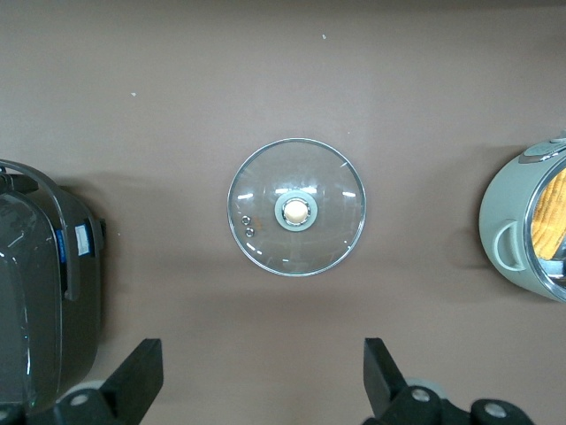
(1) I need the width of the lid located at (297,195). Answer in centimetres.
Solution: 23.8 centimetres.
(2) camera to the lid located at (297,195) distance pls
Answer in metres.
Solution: 0.590 metres.
